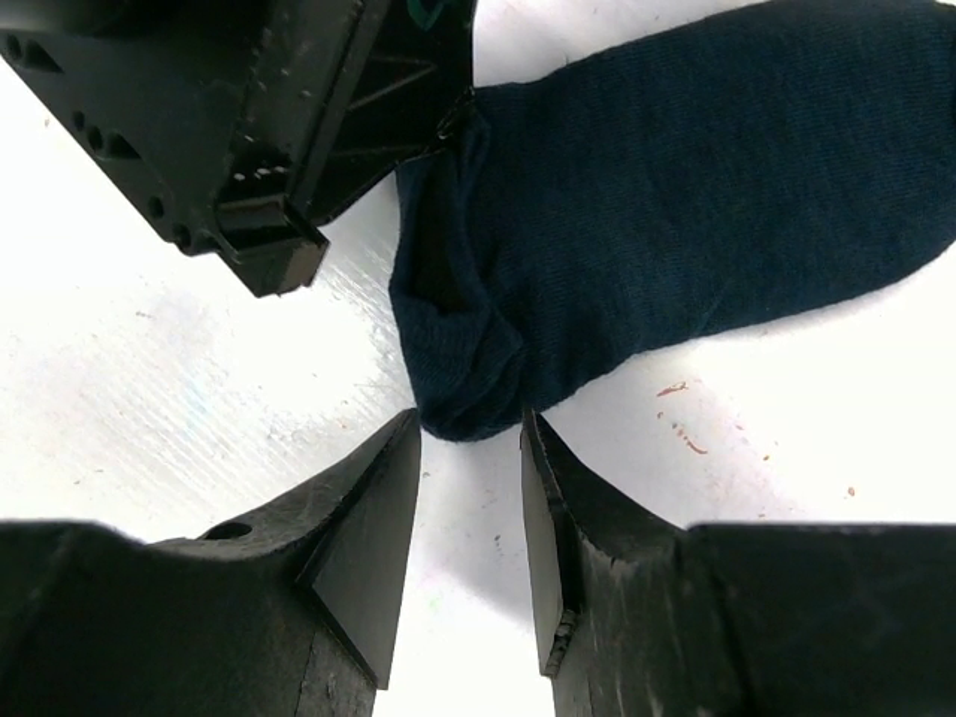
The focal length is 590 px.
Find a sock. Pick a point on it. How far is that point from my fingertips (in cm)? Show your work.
Where the fingertips would meet: pixel (468, 428), depth ≈ 14.9 cm
Sock: pixel (732, 171), depth ≈ 15.7 cm
Forward = object depth − fingertip depth = 15.7 − 14.9 = 0.8 cm
Right of the fingertips ≈ 7.1 cm
Down from the fingertips ≈ -6.8 cm
Distance = √(forward² + right² + down²) = √(0.8² + 7.1² + (-6.8)²) = 9.9 cm
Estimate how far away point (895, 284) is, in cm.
16.8
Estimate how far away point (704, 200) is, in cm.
15.8
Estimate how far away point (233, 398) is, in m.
0.177
